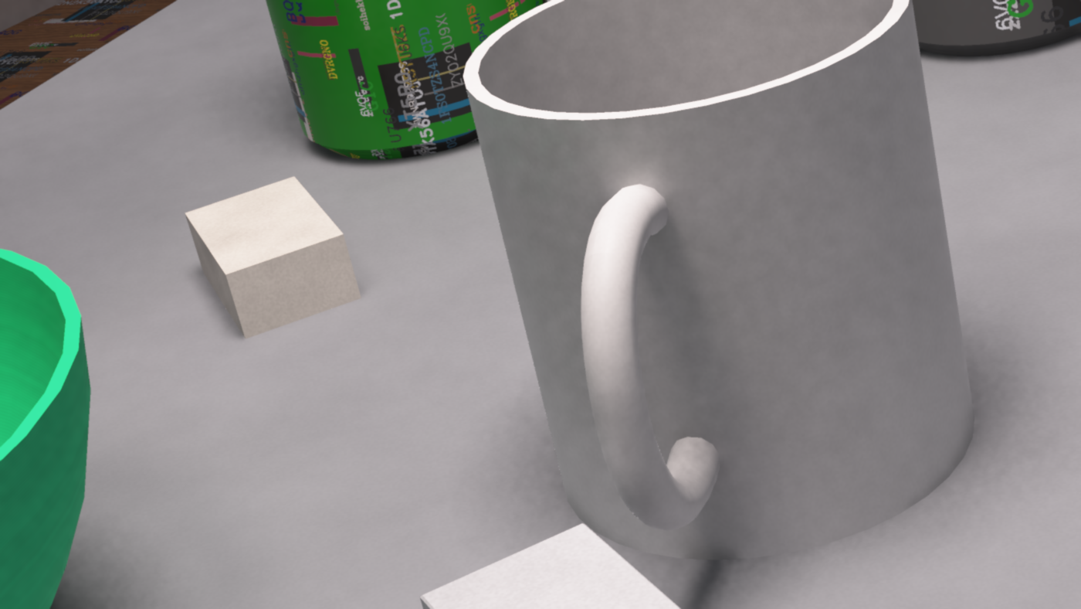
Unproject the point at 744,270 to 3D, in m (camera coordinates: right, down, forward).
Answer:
(0.038, -0.006, 0.402)

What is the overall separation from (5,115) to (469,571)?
416mm

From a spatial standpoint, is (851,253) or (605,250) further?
(851,253)

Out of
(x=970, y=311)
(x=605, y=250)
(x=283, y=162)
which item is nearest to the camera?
(x=605, y=250)

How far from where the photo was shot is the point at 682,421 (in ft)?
1.373

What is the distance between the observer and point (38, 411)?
38.4 centimetres

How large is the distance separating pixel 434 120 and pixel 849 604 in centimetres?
28.9

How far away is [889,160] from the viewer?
408mm

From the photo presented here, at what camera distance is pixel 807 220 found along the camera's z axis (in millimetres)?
401

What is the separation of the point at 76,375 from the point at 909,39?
0.553ft

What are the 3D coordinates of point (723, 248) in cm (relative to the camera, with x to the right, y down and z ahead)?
(3.4, -1.0, 40.0)

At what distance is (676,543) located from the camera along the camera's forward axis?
1.422ft

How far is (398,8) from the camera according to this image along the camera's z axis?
644 millimetres

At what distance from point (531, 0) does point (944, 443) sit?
0.901 ft

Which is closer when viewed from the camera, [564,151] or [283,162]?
[564,151]

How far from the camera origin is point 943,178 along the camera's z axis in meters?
0.571

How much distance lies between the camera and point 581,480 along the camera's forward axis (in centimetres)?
44.7
